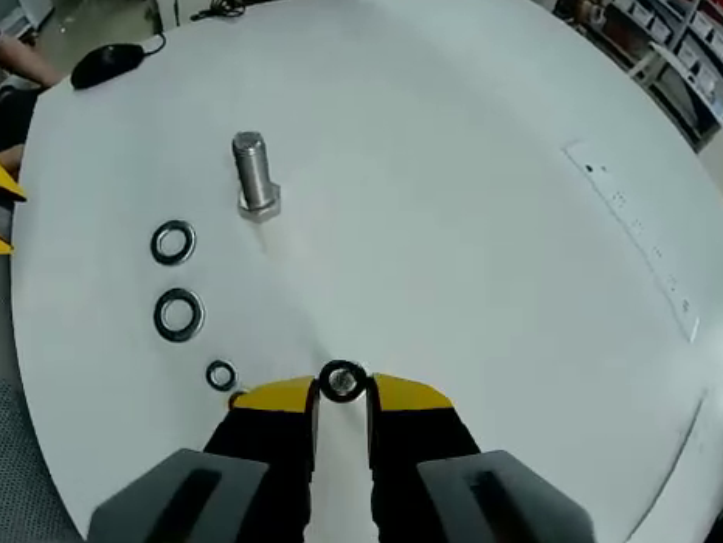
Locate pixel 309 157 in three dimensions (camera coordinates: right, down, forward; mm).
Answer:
(-41, -91, 248)

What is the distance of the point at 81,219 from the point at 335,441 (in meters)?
0.26

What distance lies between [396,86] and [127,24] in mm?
3000

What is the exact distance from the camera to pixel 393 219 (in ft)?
0.77

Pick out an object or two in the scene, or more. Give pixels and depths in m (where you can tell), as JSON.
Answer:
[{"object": "threaded stud", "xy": [256, 174], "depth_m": 0.184}, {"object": "small washer", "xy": [342, 379]}, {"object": "white worktop", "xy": [480, 174], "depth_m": 0.267}]

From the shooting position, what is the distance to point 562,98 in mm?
360

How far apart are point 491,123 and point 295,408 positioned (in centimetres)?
32.8

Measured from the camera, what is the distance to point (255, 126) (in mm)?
256

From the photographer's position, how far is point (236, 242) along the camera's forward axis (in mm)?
211

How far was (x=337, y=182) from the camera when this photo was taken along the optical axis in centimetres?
24.2

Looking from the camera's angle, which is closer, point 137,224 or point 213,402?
point 213,402

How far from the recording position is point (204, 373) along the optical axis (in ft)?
0.58

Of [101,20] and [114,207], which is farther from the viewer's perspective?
[101,20]

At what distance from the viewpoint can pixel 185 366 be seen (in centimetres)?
17.5

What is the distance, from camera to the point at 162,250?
0.656ft

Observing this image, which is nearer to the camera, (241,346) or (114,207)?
(241,346)

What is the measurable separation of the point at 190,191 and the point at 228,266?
7.5cm

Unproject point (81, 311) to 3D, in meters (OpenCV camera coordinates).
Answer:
(-0.199, 0.036, 0.172)
